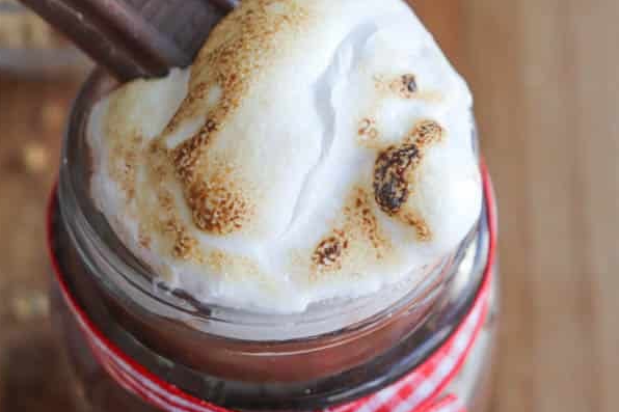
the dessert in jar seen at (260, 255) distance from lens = 34 cm.
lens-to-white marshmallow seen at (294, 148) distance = 34 cm.
